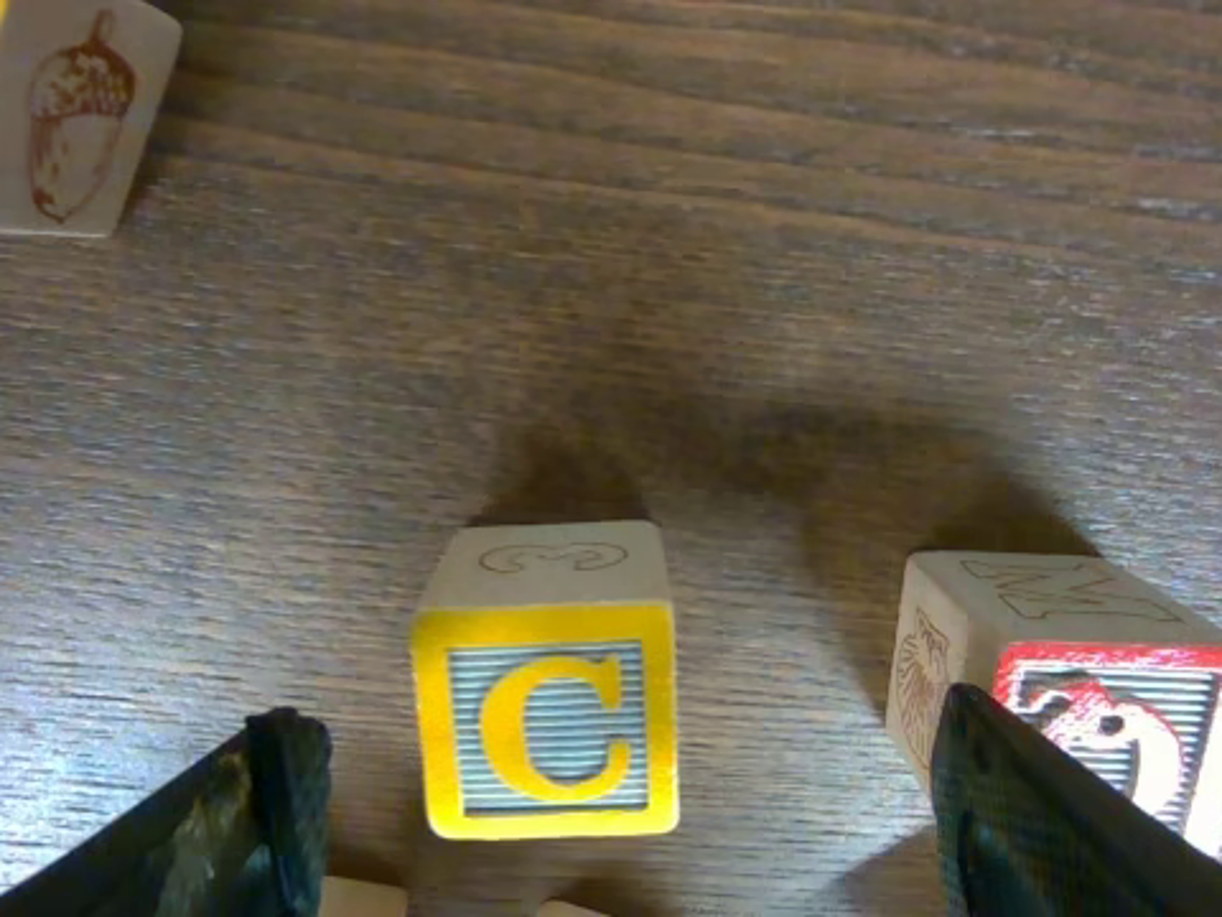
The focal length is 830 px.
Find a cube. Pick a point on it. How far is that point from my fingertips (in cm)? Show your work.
Where the fingertips would meet: at (594, 752), depth ≈ 9.5 cm
Cube: at (546, 610), depth ≈ 9.1 cm
Ahead = object depth - fingertip depth = 9.1 - 9.5 = -0.4 cm
Right of the fingertips ≈ -0.5 cm
Down from the fingertips ≈ -1.7 cm
Total distance = sqrt(ahead^2 + right^2 + down^2) = sqrt((-0.4)^2 + (-0.5)^2 + (-1.7)^2) = 1.8 cm
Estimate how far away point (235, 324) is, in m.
0.114
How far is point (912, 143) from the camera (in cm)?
10.8
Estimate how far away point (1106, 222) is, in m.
0.110
